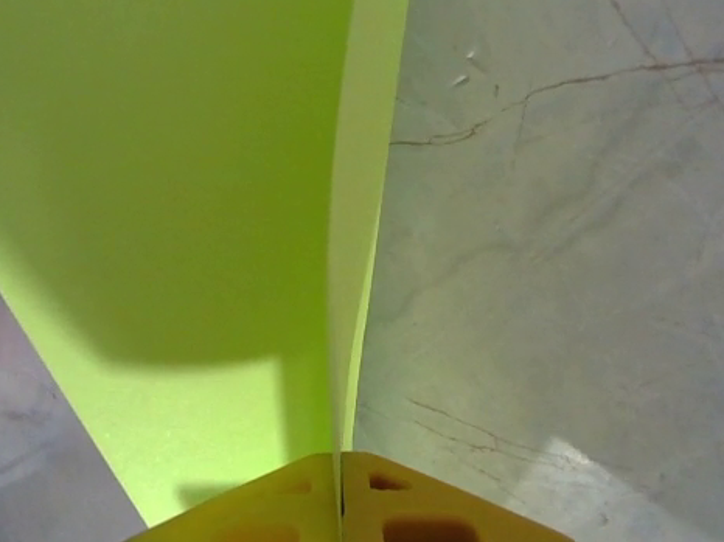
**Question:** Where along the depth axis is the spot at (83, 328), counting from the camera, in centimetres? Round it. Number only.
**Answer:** 12

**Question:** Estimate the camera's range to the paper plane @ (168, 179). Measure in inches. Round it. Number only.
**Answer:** 4

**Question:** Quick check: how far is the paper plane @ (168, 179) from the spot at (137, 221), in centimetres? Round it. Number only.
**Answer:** 1

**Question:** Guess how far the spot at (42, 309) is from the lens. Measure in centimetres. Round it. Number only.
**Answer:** 12

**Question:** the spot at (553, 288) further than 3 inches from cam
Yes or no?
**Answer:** Yes

